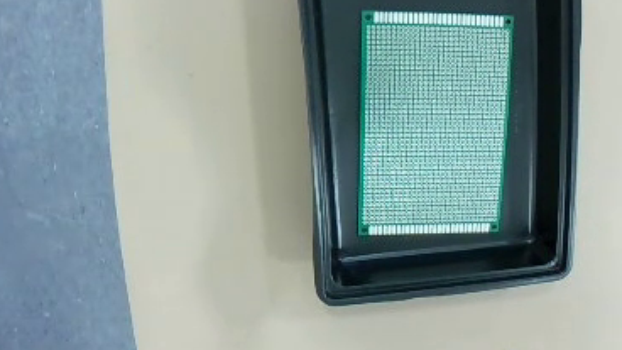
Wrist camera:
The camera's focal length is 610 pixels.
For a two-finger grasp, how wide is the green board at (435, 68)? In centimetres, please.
8.0 centimeters.
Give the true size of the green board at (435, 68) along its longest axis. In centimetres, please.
11.8 centimeters.
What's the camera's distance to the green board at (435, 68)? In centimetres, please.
30.6 centimeters.
